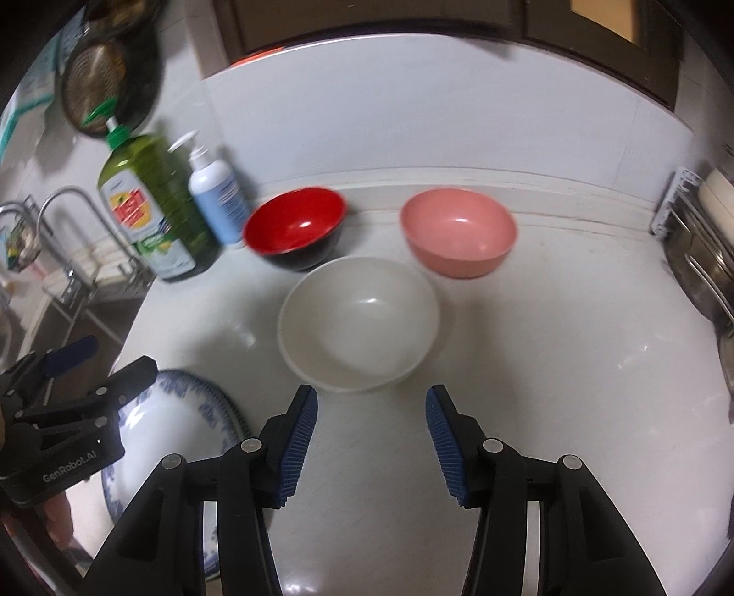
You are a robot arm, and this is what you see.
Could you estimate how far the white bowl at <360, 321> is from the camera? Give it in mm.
266 millimeters
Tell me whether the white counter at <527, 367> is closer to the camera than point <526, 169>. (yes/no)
yes
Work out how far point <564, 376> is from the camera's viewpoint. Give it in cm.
21.1 centimeters
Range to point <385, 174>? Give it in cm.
33.1 centimeters
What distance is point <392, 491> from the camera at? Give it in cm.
18.1 centimeters
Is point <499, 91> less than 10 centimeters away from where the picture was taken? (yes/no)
no
